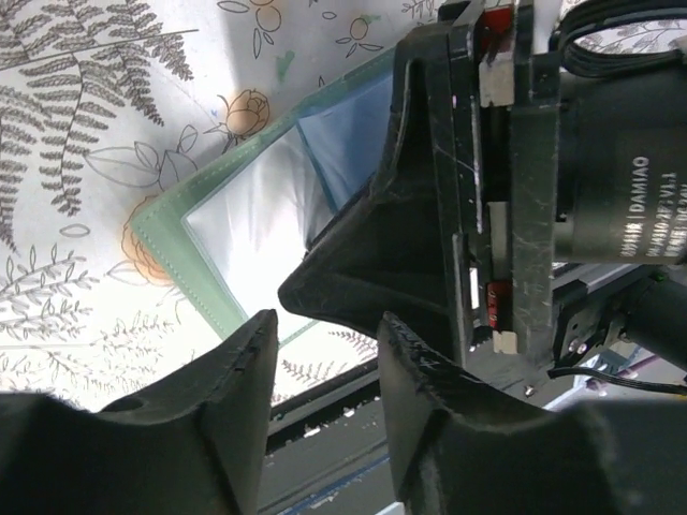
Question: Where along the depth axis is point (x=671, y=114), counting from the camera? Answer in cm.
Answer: 11 centimeters.

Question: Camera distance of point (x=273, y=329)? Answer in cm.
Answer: 13 centimeters.

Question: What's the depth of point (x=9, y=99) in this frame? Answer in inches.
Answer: 5 inches.

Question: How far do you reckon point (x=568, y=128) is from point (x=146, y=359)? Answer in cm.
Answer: 18 centimeters.

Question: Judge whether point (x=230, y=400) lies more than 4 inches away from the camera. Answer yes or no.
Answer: No.

